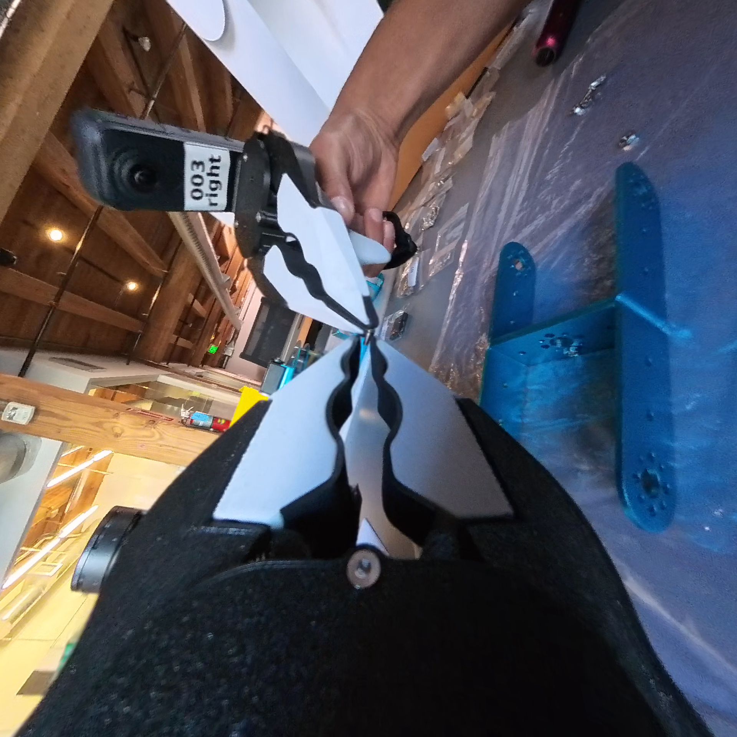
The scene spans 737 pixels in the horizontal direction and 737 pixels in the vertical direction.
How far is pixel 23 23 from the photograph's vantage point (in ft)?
6.466

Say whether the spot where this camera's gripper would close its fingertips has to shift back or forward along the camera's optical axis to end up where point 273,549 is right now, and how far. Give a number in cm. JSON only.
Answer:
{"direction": "back", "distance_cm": 9.5}

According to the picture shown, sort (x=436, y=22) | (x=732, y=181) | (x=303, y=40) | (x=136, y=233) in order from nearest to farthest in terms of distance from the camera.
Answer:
(x=732, y=181) → (x=436, y=22) → (x=303, y=40) → (x=136, y=233)

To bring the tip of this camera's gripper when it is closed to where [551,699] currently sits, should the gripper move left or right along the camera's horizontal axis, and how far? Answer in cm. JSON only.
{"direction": "right", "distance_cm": 2.3}

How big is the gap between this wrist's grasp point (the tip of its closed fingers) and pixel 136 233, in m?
5.886

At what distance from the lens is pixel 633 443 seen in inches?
3.31

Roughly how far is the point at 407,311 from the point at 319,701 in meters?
0.297

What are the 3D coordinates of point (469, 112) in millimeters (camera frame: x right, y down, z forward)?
(111, -281, 340)

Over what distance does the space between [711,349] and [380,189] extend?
0.225m

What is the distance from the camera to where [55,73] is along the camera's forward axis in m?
2.127

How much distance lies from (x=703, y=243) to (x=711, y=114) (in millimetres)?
55

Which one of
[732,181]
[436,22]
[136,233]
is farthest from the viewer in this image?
[136,233]

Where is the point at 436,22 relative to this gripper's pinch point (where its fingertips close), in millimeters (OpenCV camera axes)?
(45, -216, 53)

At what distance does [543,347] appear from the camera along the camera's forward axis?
0.433 ft

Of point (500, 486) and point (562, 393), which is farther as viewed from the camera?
point (562, 393)

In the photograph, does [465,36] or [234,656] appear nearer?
[234,656]

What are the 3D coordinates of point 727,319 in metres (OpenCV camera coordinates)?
(0.106, -0.014, 0.091)

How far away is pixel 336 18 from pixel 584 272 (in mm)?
744

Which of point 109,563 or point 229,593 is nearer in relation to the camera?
point 229,593

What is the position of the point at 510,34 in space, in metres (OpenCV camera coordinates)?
(0.144, -0.340, 0.315)

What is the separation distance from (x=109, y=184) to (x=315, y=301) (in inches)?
4.98

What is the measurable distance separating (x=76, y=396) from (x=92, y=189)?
8.995 ft

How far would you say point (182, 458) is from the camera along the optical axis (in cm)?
229.5

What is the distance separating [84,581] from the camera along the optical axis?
208mm

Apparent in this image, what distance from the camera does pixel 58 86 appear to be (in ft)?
7.141

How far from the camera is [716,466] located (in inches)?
3.26

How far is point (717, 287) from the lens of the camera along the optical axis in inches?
3.76
